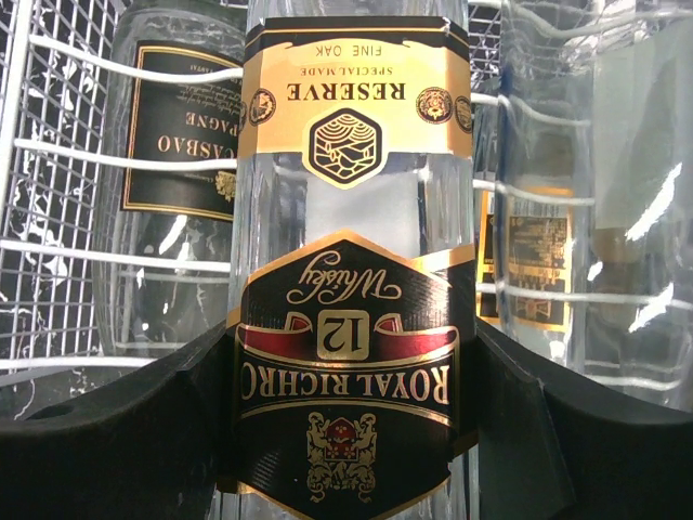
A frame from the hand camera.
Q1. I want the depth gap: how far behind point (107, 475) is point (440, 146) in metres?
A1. 0.050 m.

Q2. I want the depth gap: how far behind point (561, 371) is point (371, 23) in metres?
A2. 0.025 m.

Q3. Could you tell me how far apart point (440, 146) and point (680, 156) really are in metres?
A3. 0.083 m.

